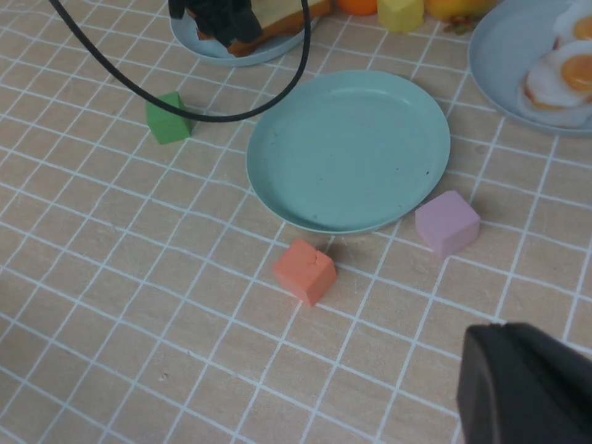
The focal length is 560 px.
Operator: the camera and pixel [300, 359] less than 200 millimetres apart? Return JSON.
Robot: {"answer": false}
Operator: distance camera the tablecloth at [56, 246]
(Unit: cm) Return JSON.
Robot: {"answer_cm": 55.9}
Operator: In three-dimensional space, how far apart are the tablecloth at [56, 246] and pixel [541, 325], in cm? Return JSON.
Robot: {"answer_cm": 44.9}
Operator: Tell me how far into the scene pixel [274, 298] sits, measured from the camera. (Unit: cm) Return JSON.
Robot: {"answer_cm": 48.2}
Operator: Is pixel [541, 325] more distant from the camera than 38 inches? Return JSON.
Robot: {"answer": false}
